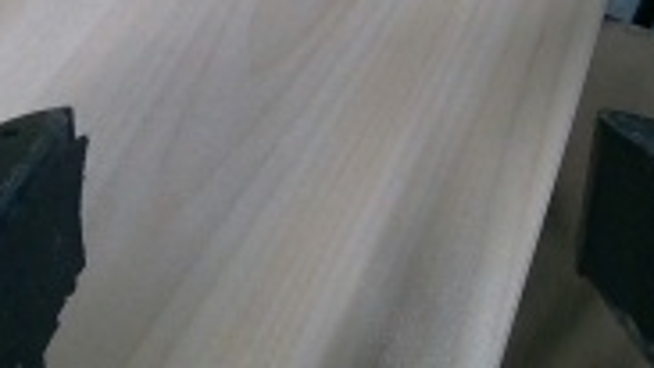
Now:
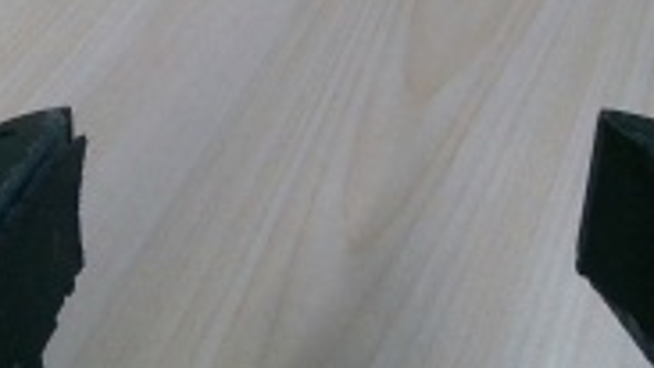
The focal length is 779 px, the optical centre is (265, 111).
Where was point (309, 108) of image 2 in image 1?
out of view
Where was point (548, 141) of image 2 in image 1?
out of view
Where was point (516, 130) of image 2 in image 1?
out of view
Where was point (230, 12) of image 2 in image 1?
out of view
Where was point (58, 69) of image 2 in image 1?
out of view
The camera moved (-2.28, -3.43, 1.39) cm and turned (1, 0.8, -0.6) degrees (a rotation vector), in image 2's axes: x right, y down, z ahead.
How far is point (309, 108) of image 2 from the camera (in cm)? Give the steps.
Match in image 1: out of view, so can't triangulate
Estimated depth ≈ 17.9 cm
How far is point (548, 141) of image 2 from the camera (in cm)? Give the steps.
Match in image 1: out of view, so can't triangulate
Estimated depth ≈ 17.9 cm
